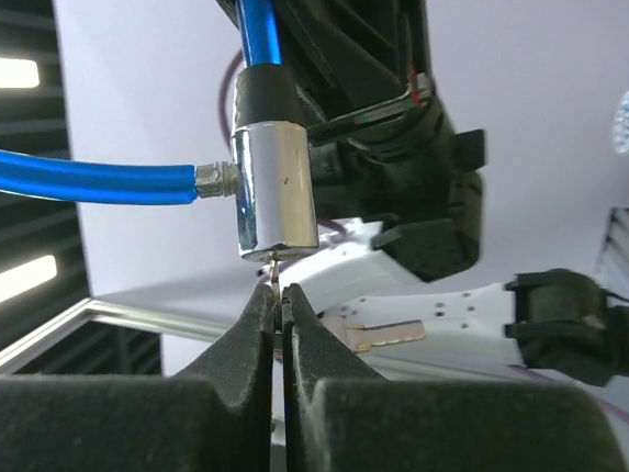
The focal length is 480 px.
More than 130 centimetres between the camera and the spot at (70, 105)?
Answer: No
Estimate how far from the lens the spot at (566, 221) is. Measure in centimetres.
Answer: About 68.9 centimetres from the camera.
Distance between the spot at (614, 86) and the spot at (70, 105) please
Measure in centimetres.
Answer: Close to 86.2 centimetres.
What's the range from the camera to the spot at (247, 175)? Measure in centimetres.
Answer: Depth: 14.4 centimetres.
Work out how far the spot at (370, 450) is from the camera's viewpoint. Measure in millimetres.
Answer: Roughly 32 millimetres.
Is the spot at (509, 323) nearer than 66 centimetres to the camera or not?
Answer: Yes
